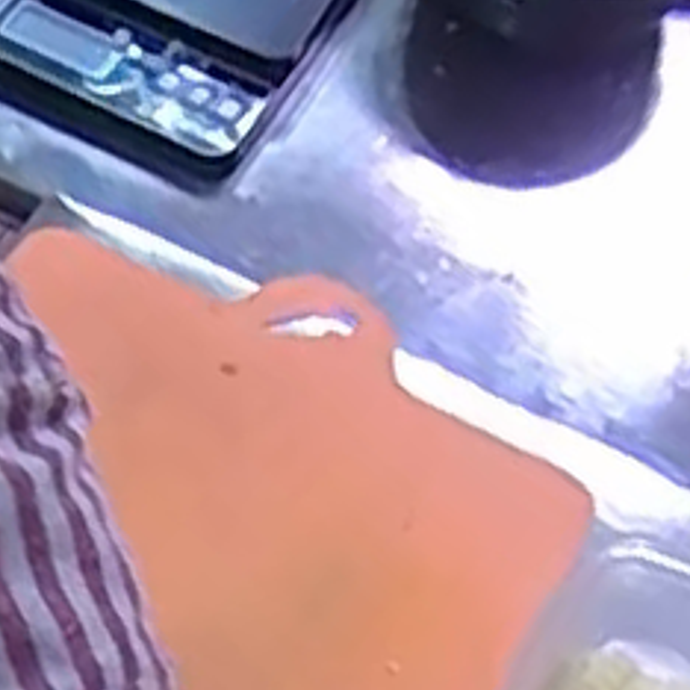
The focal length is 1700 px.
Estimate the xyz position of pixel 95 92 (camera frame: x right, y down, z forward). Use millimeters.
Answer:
(-109, -110, 735)

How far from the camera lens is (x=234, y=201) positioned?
721mm

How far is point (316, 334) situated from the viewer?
0.648 meters

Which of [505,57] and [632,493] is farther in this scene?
[505,57]

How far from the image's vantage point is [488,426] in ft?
2.199

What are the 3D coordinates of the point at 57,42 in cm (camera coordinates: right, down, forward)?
(-12.7, -13.3, 73.9)

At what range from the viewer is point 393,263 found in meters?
0.722

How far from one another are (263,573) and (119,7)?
0.886 ft

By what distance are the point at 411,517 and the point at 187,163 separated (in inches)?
7.68

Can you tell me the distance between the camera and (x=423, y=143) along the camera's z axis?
0.752 m

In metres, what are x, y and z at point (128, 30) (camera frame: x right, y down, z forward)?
(-0.095, -0.137, 0.731)

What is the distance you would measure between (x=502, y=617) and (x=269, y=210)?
0.703 ft

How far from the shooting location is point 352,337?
64.8cm

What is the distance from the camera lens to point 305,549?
614mm

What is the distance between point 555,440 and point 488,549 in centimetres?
7.2

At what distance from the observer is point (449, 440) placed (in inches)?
25.10

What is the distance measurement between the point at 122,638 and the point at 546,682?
0.687 ft

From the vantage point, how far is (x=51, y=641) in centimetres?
32.6

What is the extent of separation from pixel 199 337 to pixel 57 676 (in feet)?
1.084
